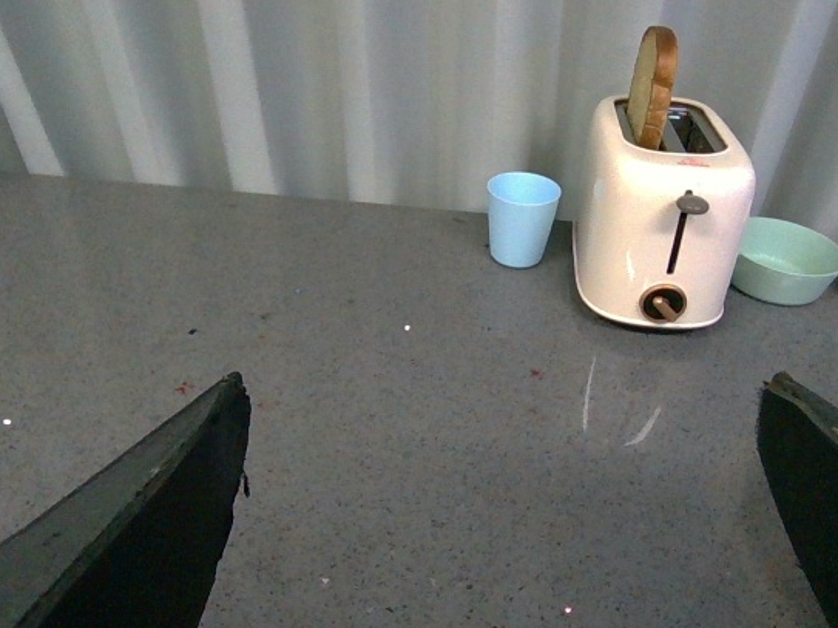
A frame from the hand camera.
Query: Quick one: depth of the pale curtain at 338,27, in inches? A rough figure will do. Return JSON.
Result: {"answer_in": 26}
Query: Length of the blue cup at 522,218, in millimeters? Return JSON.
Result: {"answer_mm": 107}
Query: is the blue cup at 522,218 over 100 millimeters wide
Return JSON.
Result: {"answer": false}
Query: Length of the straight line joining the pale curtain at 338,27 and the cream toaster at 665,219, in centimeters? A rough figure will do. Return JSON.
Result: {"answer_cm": 41}
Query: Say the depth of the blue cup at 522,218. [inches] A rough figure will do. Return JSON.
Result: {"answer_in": 24}
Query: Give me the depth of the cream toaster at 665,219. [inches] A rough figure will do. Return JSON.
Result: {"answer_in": 20}
